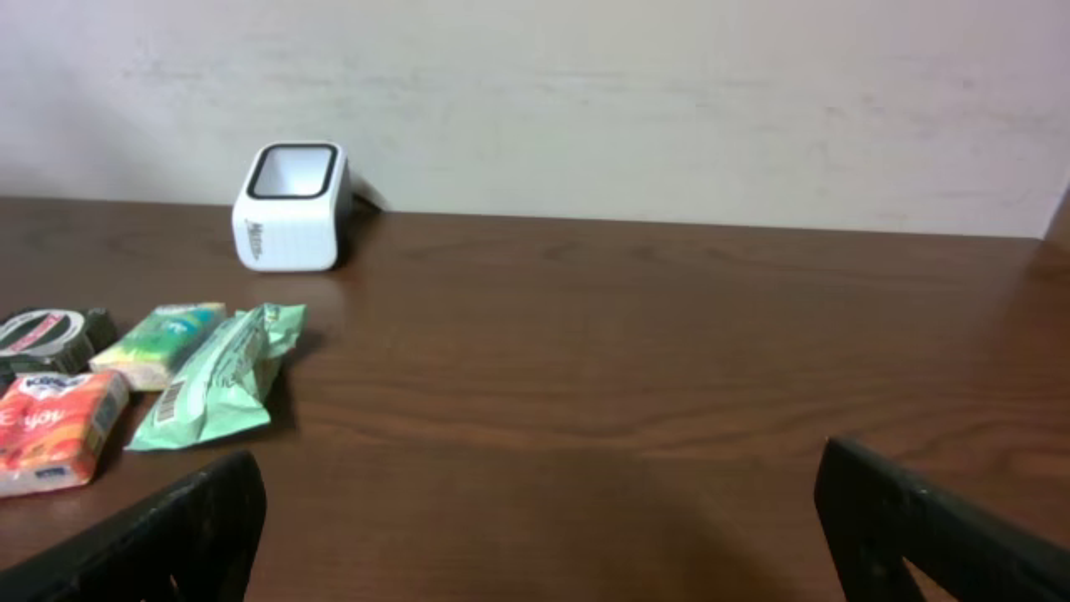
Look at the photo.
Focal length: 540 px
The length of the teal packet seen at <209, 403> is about 4.1 in.
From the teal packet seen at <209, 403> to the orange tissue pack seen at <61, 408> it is 3.2 in.
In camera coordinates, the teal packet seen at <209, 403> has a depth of 11.7 in.
